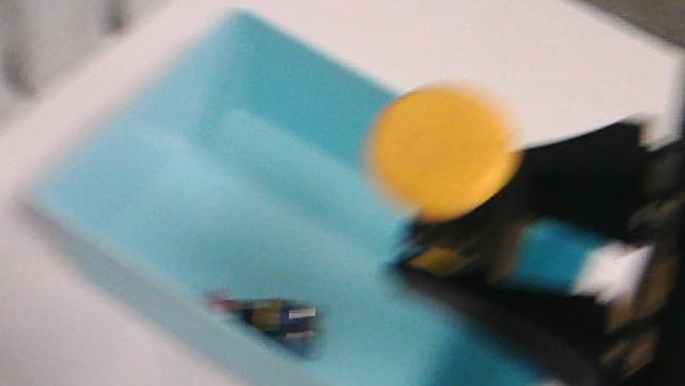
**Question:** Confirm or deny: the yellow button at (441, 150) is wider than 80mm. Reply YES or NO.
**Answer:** NO.

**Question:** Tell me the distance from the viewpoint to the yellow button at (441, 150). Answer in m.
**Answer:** 0.189m.

